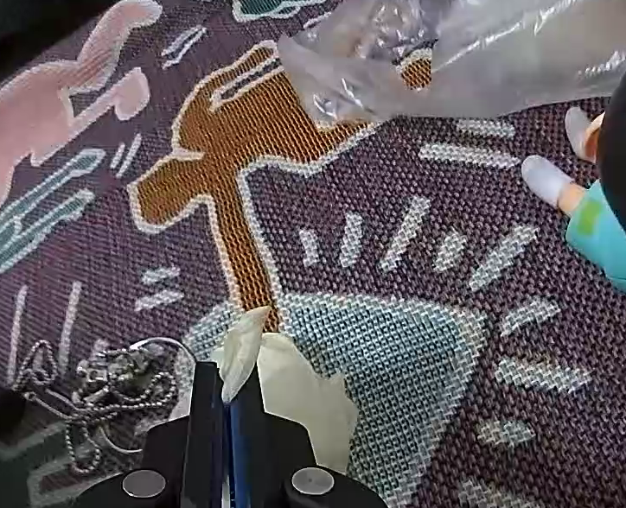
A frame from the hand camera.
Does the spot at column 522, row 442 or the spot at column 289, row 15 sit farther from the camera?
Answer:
I'd go with the spot at column 289, row 15.
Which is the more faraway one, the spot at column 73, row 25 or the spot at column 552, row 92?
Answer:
The spot at column 73, row 25 is further away.
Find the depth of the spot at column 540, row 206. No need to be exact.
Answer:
The spot at column 540, row 206 sits about 18 centimeters away.
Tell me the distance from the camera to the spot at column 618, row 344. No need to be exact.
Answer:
It's about 14 centimeters away.
